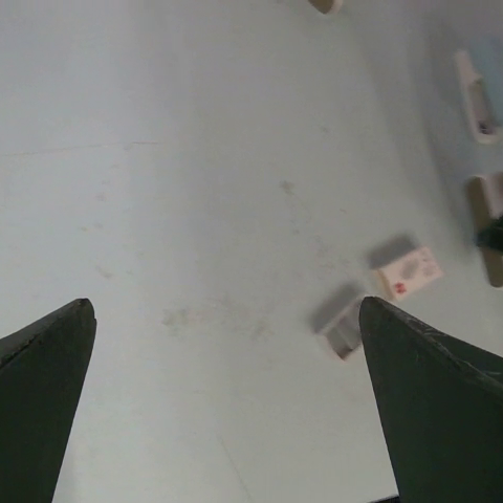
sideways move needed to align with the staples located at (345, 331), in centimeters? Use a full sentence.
The lateral move that lines the hand up with the staples located at (345, 331) is 9.7 centimeters to the right.
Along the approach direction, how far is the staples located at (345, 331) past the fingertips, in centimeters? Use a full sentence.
Counting only the direction the gripper points, the staples located at (345, 331) is ahead of the jaw tips by 10.8 centimeters.
